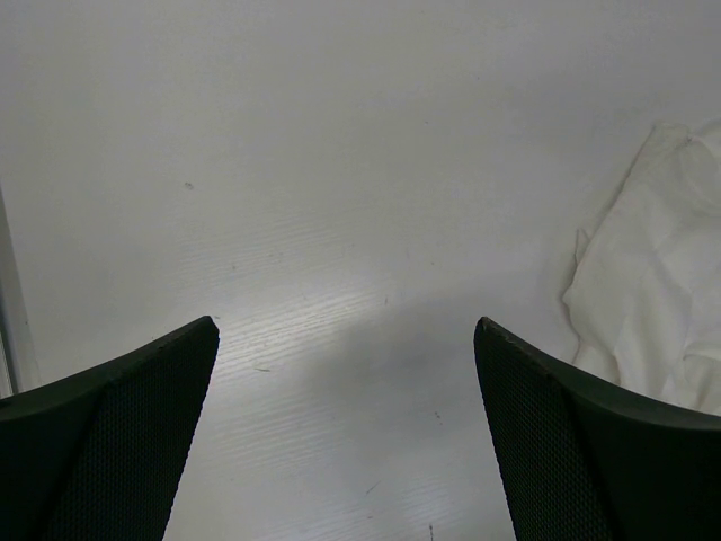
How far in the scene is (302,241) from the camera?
1.222 ft

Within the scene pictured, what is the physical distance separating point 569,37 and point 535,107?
0.261 ft

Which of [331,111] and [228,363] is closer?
[228,363]

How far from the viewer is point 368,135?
15.25 inches

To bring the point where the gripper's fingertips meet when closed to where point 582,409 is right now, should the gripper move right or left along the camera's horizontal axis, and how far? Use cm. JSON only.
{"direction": "right", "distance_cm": 4.4}

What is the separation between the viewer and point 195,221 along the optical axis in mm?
372

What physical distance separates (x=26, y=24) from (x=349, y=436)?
46.0 cm

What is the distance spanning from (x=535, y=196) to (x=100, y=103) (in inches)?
15.33

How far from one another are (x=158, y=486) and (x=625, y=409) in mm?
103

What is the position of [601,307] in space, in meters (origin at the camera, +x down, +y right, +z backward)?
(0.027, 0.197, -0.360)

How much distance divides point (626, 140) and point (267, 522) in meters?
0.445

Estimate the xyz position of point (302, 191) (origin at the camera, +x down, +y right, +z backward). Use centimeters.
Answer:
(-7.1, -5.0, -37.9)

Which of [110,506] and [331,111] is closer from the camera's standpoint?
[110,506]

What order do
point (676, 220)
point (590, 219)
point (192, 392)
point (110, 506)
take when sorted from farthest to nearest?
point (590, 219) > point (676, 220) > point (192, 392) > point (110, 506)

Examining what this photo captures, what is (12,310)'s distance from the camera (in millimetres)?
361

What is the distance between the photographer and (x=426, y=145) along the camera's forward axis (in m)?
0.388

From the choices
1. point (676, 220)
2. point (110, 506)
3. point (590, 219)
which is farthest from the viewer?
point (590, 219)

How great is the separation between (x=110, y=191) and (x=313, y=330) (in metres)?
0.210

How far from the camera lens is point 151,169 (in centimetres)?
37.7

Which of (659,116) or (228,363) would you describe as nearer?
(228,363)

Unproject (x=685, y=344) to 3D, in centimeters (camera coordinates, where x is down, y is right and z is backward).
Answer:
(5.7, 26.8, -36.1)

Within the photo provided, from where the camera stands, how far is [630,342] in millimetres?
353

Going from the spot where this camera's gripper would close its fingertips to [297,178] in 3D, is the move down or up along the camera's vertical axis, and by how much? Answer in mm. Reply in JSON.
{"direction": "up", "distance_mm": 99}

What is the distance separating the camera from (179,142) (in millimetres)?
382

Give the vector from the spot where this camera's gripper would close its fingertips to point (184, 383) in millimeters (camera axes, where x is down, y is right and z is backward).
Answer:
(13, -42, 29)

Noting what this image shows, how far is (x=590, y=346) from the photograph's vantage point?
1.198 ft

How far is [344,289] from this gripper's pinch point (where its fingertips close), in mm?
219
